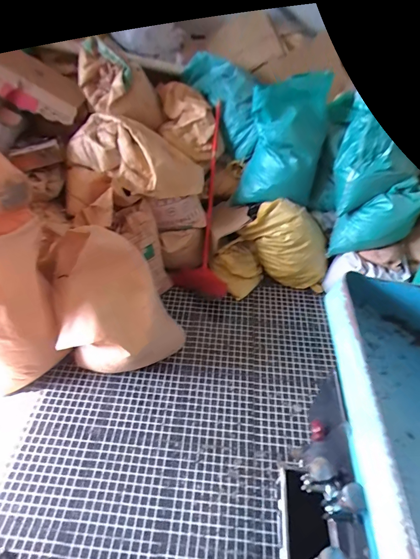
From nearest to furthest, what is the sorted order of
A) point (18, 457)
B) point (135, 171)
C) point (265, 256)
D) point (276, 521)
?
point (276, 521) → point (18, 457) → point (135, 171) → point (265, 256)

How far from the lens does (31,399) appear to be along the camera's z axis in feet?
4.356

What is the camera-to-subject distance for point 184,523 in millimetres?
1055

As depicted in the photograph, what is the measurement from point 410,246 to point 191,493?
146.6 cm

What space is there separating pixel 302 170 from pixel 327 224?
325 mm

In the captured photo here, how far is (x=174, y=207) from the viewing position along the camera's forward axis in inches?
60.01

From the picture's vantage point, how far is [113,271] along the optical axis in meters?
1.312

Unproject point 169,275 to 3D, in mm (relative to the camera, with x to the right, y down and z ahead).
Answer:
(-213, -20, 1675)

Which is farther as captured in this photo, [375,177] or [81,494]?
[375,177]

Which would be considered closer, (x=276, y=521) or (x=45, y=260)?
(x=276, y=521)

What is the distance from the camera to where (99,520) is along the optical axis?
1.054 metres

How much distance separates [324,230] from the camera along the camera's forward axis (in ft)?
5.449

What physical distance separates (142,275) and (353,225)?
1004 millimetres

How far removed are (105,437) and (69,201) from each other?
110.2cm

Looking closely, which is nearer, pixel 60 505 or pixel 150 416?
pixel 60 505

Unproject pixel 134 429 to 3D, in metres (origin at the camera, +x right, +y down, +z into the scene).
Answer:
(-0.297, 0.589, 1.260)

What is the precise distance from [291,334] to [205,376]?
0.474 m

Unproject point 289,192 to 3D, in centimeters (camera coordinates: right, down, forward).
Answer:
(40.5, -44.7, 164.0)

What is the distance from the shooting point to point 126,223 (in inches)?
57.75

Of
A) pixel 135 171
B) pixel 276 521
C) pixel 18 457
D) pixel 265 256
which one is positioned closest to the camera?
pixel 276 521

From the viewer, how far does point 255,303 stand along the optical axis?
169.4cm

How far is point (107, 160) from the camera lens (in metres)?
1.426

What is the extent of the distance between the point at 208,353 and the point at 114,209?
78.7cm
